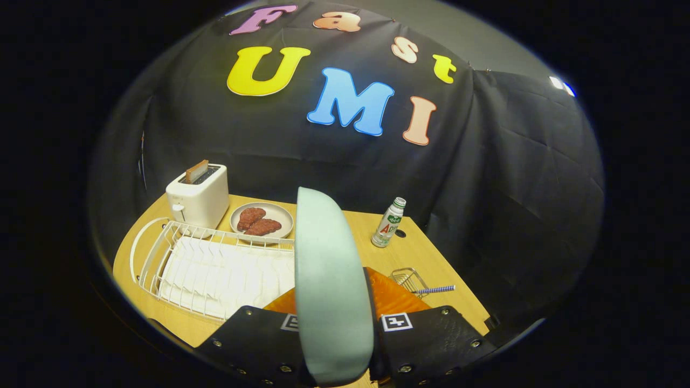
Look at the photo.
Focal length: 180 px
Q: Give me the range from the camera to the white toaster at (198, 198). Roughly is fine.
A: 29 centimetres
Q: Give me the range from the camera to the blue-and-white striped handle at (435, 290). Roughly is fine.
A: 29 centimetres
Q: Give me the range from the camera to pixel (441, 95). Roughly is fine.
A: 72 centimetres
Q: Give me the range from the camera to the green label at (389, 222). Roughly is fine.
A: 51 centimetres
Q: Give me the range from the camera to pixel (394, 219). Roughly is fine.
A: 51 centimetres
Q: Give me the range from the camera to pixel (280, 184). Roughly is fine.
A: 71 centimetres
